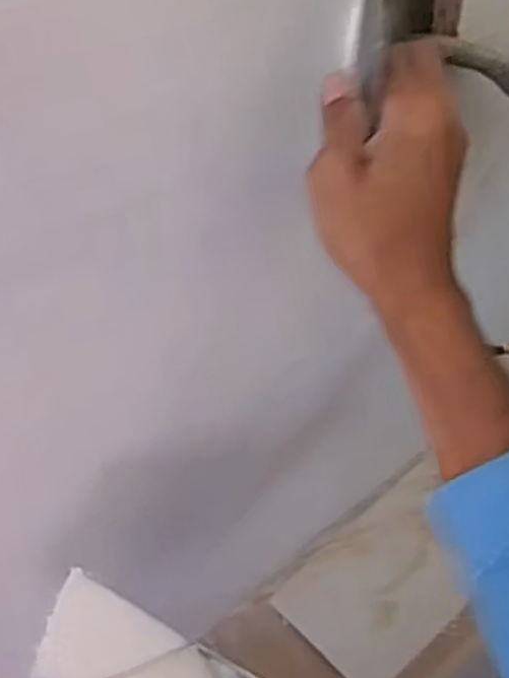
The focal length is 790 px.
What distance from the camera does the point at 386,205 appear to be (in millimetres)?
362

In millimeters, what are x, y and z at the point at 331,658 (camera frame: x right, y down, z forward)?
(83, 349, 856)

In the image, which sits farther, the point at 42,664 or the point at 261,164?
the point at 261,164

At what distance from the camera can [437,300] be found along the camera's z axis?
0.368 metres

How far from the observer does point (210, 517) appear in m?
0.643

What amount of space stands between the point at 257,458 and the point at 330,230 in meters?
0.306

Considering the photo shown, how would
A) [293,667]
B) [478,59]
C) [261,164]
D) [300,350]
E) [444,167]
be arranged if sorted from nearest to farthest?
[444,167]
[478,59]
[261,164]
[300,350]
[293,667]

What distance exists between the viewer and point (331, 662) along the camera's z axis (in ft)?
2.798

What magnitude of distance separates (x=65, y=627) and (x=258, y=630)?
0.528m

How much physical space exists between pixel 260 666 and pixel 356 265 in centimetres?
62.0

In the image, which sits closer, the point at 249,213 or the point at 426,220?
the point at 426,220

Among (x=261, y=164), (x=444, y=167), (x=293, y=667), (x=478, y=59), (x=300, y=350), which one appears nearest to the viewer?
(x=444, y=167)

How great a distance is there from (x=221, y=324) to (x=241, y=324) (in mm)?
15

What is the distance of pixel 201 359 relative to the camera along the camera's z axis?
0.582 m

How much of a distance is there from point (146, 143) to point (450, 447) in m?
0.285

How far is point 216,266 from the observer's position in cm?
56.1

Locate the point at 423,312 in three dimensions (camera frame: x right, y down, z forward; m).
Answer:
(0.077, -0.012, 0.367)

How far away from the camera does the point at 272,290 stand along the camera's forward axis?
1.910 ft

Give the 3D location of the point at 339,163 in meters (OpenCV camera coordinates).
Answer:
(0.038, -0.079, 0.361)

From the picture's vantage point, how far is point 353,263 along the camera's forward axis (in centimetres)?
36.9

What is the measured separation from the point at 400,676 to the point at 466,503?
551 mm

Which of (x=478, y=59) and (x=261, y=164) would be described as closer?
(x=478, y=59)

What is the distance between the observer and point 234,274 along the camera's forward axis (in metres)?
0.568
